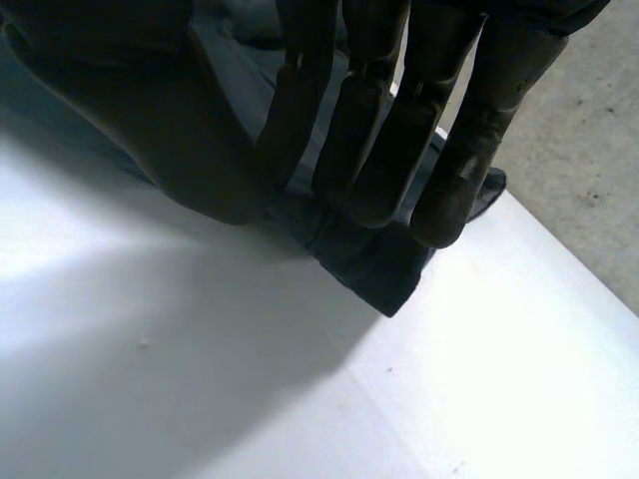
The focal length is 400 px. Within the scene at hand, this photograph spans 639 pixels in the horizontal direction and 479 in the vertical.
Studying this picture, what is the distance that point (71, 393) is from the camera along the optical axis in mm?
119

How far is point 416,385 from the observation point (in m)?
0.198

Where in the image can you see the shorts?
(369, 259)

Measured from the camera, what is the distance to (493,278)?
13.56 inches

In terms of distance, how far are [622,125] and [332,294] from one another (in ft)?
1.783

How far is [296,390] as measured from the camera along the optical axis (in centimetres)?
15.8

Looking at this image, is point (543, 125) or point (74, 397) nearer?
point (74, 397)

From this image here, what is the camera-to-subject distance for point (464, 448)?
0.185 meters

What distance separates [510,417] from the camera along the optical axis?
22.1cm

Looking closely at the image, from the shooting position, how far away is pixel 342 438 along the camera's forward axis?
0.507ft

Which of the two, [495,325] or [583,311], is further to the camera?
[583,311]

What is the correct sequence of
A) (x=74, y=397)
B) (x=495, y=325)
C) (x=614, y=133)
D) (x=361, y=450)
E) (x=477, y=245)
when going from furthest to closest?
1. (x=614, y=133)
2. (x=477, y=245)
3. (x=495, y=325)
4. (x=361, y=450)
5. (x=74, y=397)

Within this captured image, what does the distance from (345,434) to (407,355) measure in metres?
0.067

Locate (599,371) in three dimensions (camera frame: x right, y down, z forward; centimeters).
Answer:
(24.5, 11.7, 33.7)

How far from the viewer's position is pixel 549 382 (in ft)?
0.894

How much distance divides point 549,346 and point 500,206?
264 millimetres

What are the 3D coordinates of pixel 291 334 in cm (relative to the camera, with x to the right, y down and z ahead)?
(-1.1, 4.4, 17.6)

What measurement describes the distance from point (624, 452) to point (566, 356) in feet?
0.240
